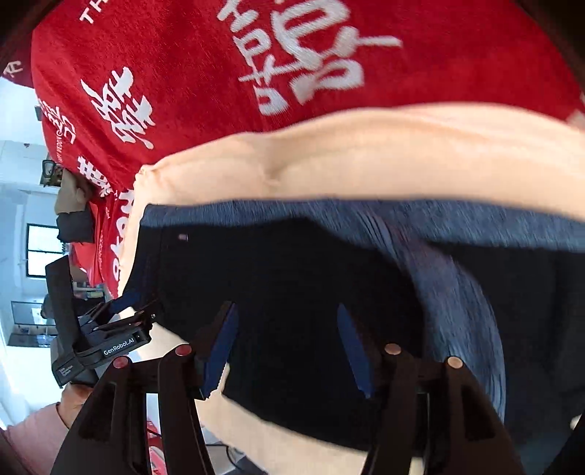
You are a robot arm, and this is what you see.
How far away does the point at (x=233, y=175) sit from the point where this was shot, in millimeters?
313 millimeters
Depth estimate for the point at (x=173, y=182), please. [millimeters]
417 millimeters
What depth would a depth sensor at the camera report for the point at (x=290, y=179), in millimeters?
254 millimeters
Say whether the point at (x=205, y=105) is located less than 200 millimeters from the camera that shot this. Yes or no?
No
Tell me how far into the scene the point at (x=229, y=99) sits, measured from the camera. [millimeters]
244 millimeters
